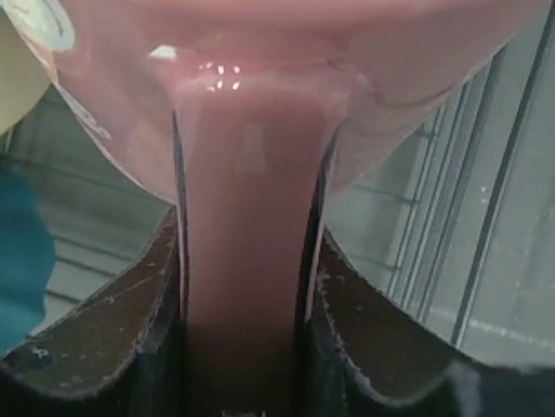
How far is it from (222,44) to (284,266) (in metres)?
0.032

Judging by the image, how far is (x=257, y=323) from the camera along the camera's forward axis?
0.325 ft

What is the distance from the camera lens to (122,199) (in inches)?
13.92

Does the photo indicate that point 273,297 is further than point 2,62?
No

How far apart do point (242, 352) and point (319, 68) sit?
0.045 metres

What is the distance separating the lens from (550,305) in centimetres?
33.3

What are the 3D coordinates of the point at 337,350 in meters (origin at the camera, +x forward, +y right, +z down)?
(0.083, 0.007, 0.016)

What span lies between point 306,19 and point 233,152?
0.74 inches

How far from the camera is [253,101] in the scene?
7.6 cm

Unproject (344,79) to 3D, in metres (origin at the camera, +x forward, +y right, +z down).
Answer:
(0.077, 0.007, -0.014)

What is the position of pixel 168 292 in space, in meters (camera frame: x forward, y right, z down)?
(0.102, -0.015, 0.011)

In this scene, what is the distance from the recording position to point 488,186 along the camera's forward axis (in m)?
0.329

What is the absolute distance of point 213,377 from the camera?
10.6cm

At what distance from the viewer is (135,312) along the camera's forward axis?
93mm

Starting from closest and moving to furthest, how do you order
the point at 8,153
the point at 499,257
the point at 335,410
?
the point at 335,410 < the point at 499,257 < the point at 8,153

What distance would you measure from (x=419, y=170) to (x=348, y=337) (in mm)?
255

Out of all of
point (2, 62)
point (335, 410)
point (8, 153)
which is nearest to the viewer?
point (335, 410)

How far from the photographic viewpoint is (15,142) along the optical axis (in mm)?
357

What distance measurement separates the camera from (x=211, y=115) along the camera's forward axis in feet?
0.252

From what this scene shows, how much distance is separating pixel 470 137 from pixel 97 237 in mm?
187

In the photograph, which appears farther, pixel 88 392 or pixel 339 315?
pixel 339 315

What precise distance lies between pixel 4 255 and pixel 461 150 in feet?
0.662
